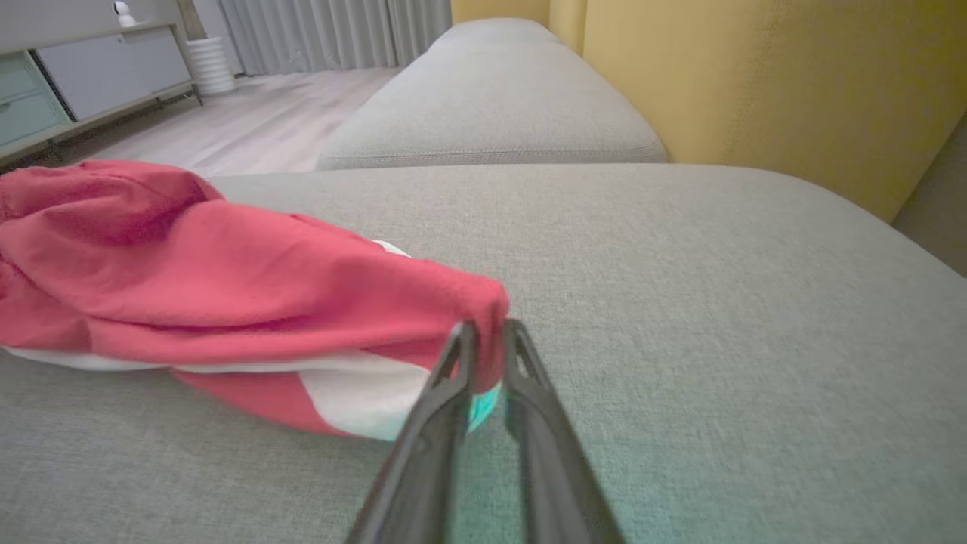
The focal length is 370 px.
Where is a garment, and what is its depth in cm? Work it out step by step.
Position in the image: (199, 285)
Edge pixels: (219, 397), (267, 210)
Size in pixels = √((267 - 219)² + (397 - 210)²) = 193 px
Real size ≈ 8.5 cm
Distance = focal length · real size / size in pixels = 370 · 8.5 / 193 = 16.3 cm
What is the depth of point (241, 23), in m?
3.046
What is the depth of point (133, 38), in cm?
191.8
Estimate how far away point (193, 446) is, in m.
0.152
